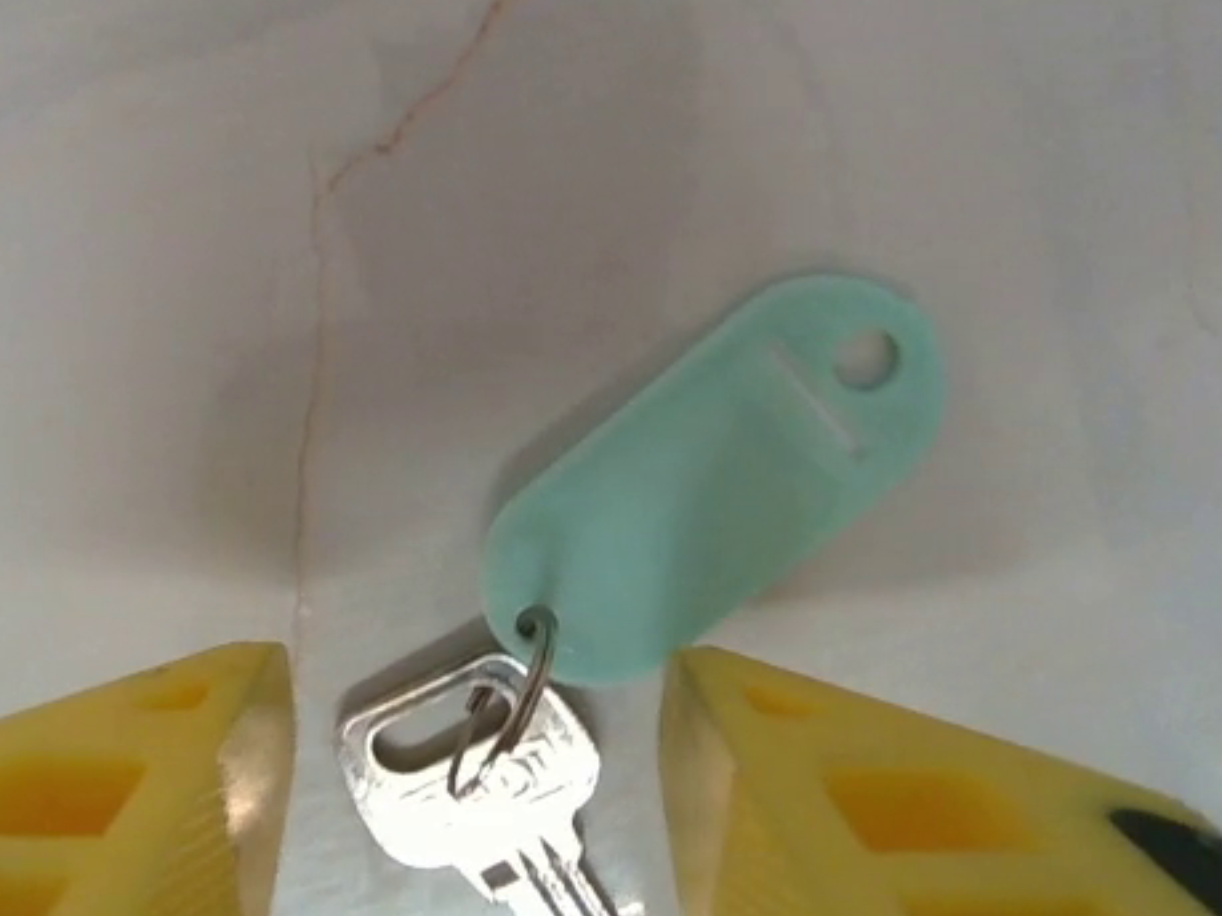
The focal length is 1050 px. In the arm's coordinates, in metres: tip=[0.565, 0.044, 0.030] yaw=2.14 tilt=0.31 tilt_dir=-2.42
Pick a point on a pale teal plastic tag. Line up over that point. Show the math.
Pale teal plastic tag: at (722, 480)
Spot straight below the gripper: (482, 640)
Error right in the image ≈ 0.023 m
Error up in the image ≈ 0.017 m
Image right, in the arm's axes = (cos(yaw), sin(yaw)) = (cos(2.14), sin(2.14)) = (-0.539, 0.842)
Image up, in the arm's axes = (-sin(yaw), cos(yaw)) = (-0.842, -0.539)
Move = error right × image right + error up × image up = 0.023 × (-0.539, 0.842) + 0.017 × (-0.842, -0.539) = (-0.027, 0.010) m
Goal = tip + move = (0.565, 0.044) + (-0.027, 0.010) = (0.538, 0.054) m
Length of the move = √((-0.027)² + 0.010²) = 0.029 m
Lined up before the move (within 0.02 m)? 0.029 ≥ 0.02, so no
